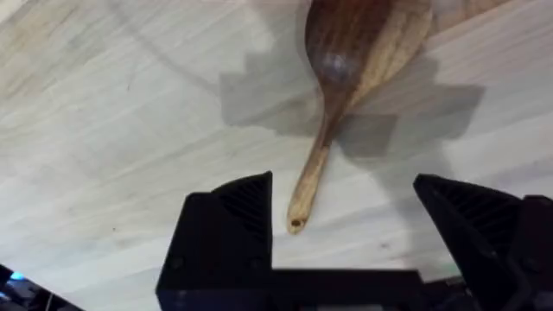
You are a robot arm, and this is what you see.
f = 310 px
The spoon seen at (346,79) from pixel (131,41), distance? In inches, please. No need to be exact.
About 6 in.
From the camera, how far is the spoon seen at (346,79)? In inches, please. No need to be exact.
About 8 in.
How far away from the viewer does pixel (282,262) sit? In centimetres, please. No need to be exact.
About 37 cm.
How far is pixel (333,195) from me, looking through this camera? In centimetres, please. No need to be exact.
About 29 cm.
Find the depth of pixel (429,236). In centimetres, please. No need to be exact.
About 32 cm.
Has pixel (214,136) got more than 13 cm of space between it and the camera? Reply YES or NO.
YES.
